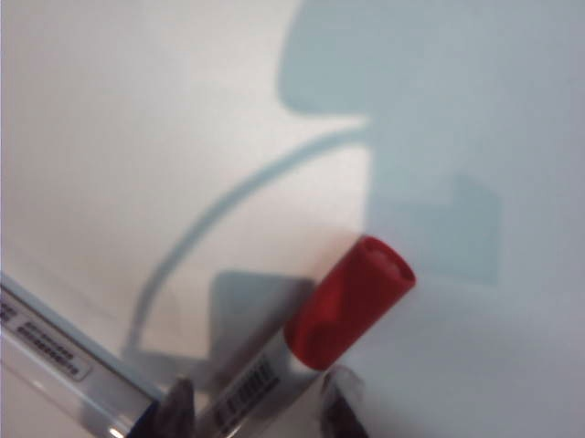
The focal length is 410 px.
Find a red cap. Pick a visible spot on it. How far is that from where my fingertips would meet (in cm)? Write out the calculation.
Where the fingertips would meet: pixel (258, 379), depth ≈ 9.6 cm
Red cap: pixel (372, 277), depth ≈ 8.9 cm
Ahead = object depth − fingertip depth = 8.9 − 9.6 = -0.7 cm
Right of the fingertips ≈ 2.5 cm
Down from the fingertips ≈ -2.4 cm
Straight-line distance = √(ahead² + right² + down²) = √((-0.7)² + 2.5² + (-2.4)²) = 3.5 cm
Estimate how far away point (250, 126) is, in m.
0.099
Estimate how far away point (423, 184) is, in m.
0.094
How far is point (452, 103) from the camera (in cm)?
8.9
